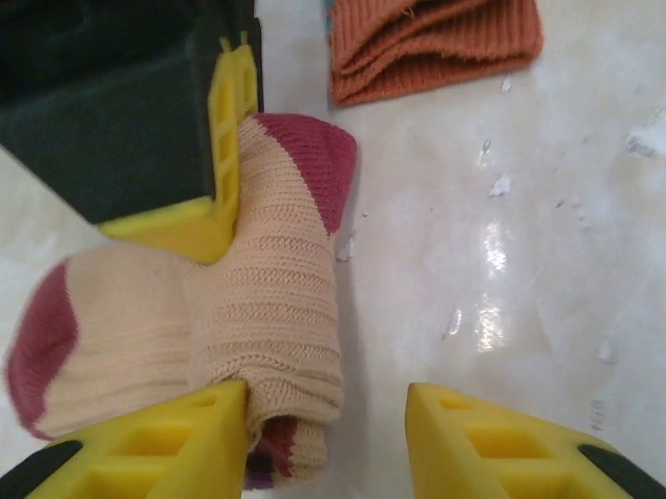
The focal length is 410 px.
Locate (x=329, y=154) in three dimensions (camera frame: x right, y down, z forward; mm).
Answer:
(1, -32, 134)

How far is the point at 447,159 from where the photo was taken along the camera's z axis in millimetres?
140

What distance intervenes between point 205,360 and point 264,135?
6.5cm

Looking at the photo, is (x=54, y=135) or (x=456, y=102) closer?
(x=54, y=135)

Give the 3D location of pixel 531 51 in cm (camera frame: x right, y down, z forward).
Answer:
(6.6, -6.5, 13.1)

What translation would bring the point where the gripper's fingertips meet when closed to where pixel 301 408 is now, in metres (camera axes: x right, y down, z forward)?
(-0.007, 0.002, 0.002)

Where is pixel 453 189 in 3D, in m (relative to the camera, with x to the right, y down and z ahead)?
(0.042, -0.021, 0.136)

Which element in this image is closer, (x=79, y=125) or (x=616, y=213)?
(x=79, y=125)

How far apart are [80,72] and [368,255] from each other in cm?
9.5

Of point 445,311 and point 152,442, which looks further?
point 445,311

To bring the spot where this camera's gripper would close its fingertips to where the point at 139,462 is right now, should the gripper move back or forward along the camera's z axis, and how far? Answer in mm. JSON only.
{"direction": "back", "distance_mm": 35}

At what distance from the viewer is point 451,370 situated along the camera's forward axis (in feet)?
0.395

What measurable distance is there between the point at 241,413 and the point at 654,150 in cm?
13.2

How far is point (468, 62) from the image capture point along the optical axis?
14.2 cm

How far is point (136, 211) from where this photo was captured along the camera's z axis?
0.341 ft

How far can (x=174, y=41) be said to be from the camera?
0.272ft

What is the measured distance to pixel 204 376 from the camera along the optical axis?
100 mm

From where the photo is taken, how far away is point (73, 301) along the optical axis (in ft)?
0.562

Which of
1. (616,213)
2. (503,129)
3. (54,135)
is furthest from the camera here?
(503,129)

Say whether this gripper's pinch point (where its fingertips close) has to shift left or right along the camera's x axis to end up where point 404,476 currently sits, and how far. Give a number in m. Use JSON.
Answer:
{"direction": "right", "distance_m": 0.022}

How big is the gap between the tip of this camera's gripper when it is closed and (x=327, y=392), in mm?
10

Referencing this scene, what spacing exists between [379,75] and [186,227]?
96 millimetres

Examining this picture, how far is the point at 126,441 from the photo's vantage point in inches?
2.64

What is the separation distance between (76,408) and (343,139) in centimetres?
13.7

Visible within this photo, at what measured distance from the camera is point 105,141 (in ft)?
0.304

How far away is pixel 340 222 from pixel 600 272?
7.7 centimetres

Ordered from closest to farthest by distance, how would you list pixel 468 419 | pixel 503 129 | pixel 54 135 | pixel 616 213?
pixel 468 419 < pixel 54 135 < pixel 616 213 < pixel 503 129
